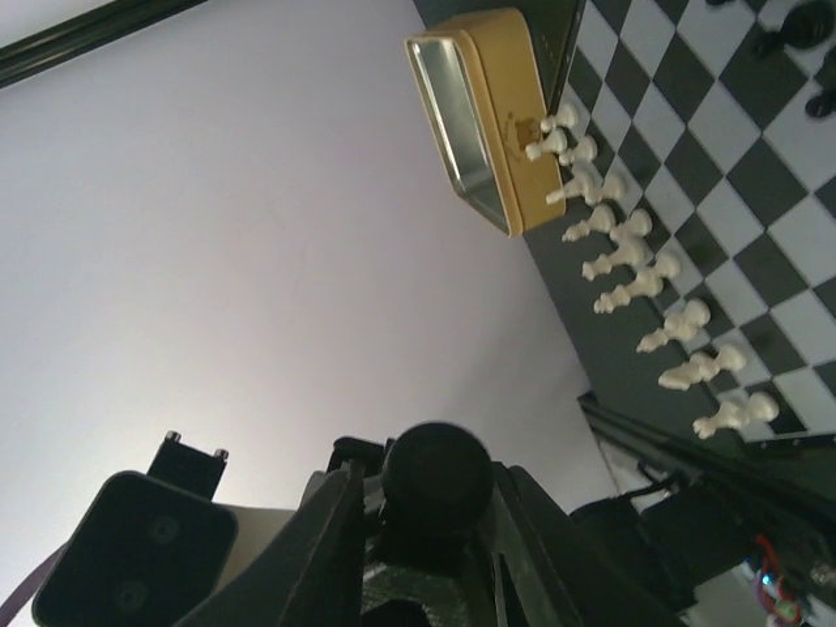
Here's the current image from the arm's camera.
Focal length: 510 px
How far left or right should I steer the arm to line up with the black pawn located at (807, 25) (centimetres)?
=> right 12.4 centimetres
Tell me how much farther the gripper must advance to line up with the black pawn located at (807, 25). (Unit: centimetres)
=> 12.1 centimetres
